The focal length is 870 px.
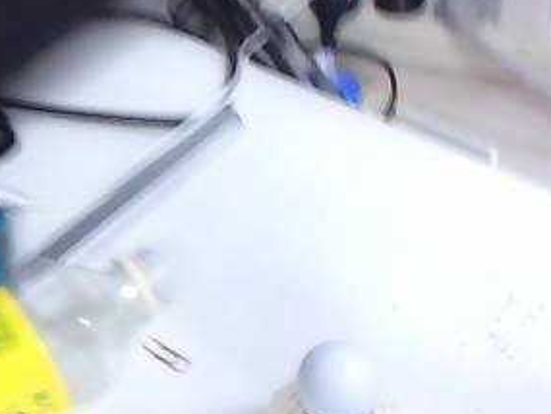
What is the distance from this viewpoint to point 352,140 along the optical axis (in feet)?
1.648

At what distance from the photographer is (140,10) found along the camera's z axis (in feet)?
1.999

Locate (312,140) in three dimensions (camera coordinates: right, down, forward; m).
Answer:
(0.021, -0.038, 0.504)

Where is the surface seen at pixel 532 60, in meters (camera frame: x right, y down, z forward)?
(0.169, -0.097, 0.598)

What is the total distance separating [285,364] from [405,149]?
15.3cm

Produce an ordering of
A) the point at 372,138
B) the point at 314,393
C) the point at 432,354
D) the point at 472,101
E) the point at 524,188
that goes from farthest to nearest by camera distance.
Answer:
the point at 472,101, the point at 372,138, the point at 524,188, the point at 432,354, the point at 314,393

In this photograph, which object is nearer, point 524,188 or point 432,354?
point 432,354

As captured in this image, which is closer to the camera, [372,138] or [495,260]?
[495,260]

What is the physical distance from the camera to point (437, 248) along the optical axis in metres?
0.448

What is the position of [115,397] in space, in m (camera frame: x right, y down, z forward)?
(-0.074, 0.088, 0.399)

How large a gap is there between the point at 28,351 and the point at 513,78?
1.307 ft

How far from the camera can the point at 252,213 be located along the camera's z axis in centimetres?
47.0

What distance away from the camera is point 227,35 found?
57.8 centimetres

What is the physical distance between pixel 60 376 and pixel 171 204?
14.1 centimetres

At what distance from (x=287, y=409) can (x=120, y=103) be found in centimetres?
28.4

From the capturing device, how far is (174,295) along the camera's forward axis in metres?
0.436

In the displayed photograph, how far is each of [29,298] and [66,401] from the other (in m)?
0.048

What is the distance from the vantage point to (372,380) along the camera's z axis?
281 millimetres

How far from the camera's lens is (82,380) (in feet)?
1.251

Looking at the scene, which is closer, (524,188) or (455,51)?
(524,188)

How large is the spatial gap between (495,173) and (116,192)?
8.05 inches

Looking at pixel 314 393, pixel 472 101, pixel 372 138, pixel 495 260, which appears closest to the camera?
pixel 314 393

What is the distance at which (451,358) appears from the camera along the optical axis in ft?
1.327
